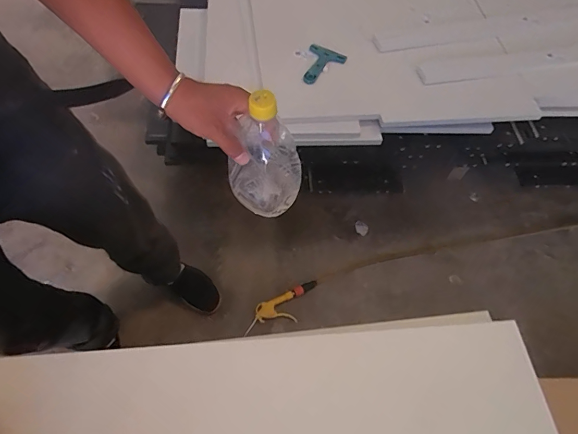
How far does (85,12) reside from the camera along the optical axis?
0.42m

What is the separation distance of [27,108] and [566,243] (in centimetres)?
153.2

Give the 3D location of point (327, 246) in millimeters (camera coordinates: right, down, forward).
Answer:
(123, 95, 1277)

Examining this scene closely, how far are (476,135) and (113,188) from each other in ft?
2.87

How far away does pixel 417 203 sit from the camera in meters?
1.36

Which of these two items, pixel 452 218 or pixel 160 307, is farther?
pixel 452 218

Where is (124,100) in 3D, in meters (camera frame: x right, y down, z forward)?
(-0.585, -0.415, 1.415)

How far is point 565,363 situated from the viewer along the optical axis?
1.10m

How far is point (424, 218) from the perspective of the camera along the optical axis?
1339 millimetres

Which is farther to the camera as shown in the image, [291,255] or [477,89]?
[291,255]

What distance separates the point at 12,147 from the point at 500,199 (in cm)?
139.1

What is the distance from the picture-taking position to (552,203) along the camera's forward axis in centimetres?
137.6

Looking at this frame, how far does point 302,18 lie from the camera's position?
109.2 centimetres

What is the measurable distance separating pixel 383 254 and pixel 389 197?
0.690ft

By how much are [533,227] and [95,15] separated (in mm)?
1407

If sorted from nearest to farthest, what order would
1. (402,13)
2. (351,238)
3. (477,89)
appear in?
(477,89) → (402,13) → (351,238)

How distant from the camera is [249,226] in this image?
129.0 centimetres

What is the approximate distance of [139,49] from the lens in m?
0.44

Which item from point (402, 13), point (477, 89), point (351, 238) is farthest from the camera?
point (351, 238)

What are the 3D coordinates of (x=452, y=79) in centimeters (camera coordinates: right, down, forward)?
(41.5, -35.0, 100.3)

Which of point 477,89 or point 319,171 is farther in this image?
point 319,171

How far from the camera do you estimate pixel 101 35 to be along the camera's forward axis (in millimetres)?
435

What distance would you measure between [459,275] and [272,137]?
100.1 cm
